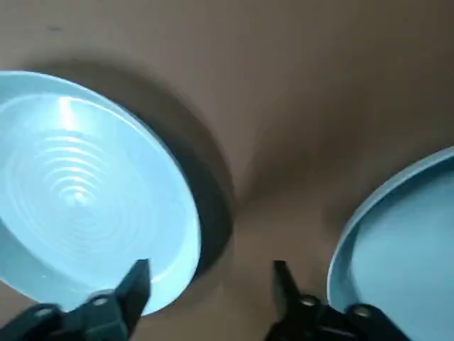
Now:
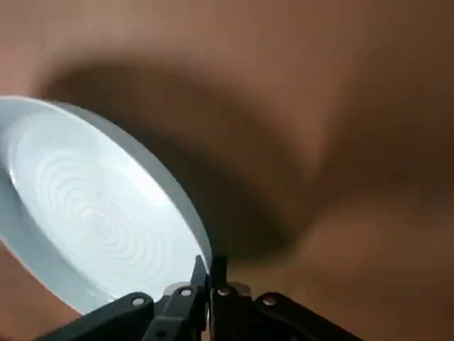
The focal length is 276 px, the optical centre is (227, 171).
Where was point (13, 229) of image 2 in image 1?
out of view
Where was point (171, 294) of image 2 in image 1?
on the gripper
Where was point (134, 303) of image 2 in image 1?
on the gripper
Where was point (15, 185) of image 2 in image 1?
out of view
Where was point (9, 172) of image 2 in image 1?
out of view
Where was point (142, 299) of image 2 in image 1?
on the gripper
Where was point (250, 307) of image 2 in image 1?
on the gripper
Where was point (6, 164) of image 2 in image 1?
out of view
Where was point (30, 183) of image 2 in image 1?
out of view
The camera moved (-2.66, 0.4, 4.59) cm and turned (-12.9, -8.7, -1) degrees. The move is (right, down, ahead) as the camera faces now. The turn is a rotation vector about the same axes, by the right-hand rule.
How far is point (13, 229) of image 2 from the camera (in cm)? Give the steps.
Same point in image 1: out of view, so can't triangulate
Estimated depth ≈ 19.9 cm
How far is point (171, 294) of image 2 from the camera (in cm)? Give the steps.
Same point in image 1: it moves with the camera, so can't triangulate
Estimated depth ≈ 10.7 cm
